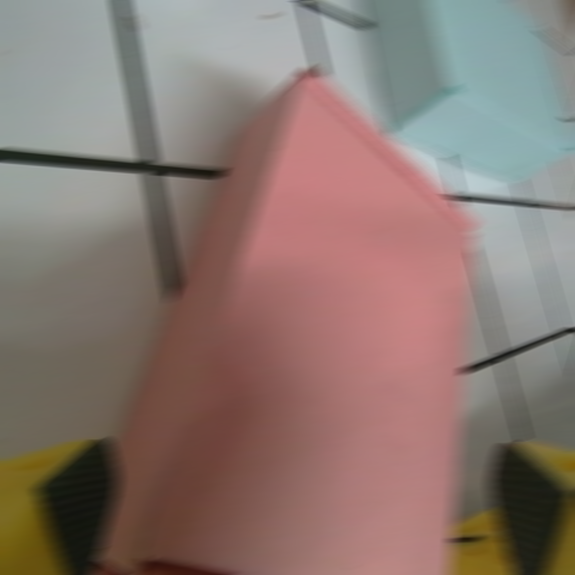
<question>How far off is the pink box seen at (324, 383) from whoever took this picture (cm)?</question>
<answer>13.0 cm, roughly.</answer>
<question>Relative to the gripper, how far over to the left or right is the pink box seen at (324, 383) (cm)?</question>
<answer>That's 0.6 cm right.</answer>
